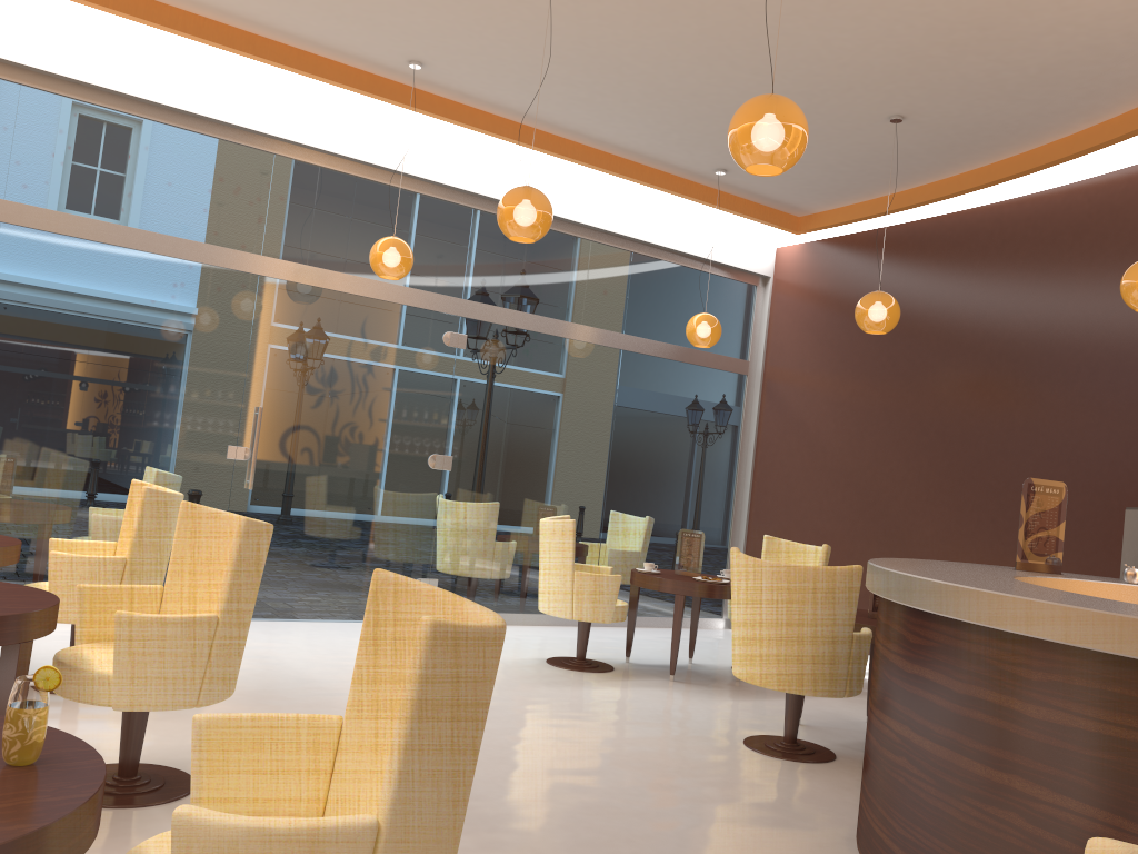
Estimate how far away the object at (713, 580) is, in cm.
690.3
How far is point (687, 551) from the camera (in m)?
7.145
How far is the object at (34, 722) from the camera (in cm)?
171.9
